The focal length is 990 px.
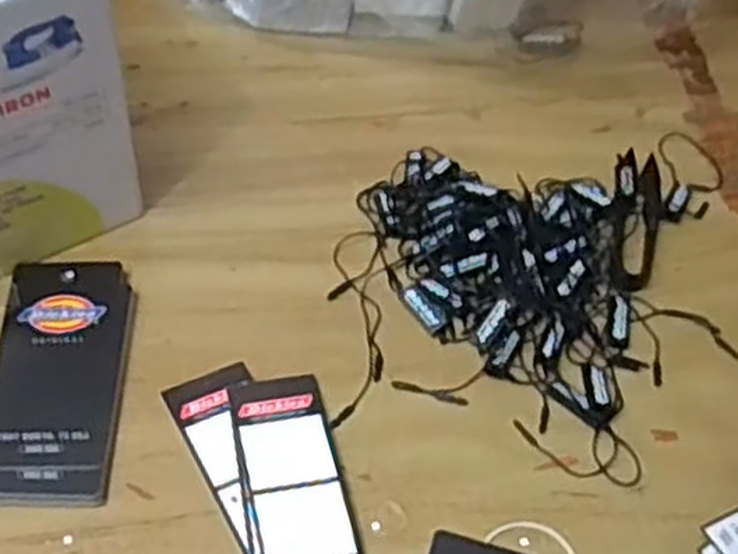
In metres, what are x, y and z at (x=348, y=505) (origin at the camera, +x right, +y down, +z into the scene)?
(-0.008, 0.089, 0.377)

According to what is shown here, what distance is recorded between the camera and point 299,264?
464 millimetres

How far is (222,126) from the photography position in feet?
1.736

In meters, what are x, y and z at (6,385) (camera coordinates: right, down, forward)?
(-0.151, 0.045, 0.400)

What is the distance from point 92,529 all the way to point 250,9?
32.8 cm

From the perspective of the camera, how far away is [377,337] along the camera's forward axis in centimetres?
43.8

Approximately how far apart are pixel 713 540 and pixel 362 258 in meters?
0.196

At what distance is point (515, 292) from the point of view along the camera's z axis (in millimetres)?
452

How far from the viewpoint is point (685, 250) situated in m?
0.487

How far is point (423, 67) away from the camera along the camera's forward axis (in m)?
0.567

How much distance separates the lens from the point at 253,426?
0.396 metres

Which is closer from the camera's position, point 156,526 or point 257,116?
point 156,526

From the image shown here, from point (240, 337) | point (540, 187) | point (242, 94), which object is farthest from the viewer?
point (242, 94)

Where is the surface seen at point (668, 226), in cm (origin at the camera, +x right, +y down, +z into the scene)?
(14.6, -2.4, 49.5)

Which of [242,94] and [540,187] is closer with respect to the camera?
[540,187]

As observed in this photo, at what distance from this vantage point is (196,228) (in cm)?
47.8

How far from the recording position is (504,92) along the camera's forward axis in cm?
55.9

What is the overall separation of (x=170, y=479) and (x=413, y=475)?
0.097m

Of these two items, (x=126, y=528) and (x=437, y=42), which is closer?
(x=126, y=528)

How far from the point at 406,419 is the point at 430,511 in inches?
1.75

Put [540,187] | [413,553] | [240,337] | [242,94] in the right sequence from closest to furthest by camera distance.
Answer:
1. [413,553]
2. [240,337]
3. [540,187]
4. [242,94]

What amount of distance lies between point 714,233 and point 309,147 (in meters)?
0.208

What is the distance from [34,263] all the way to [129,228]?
5.0 centimetres
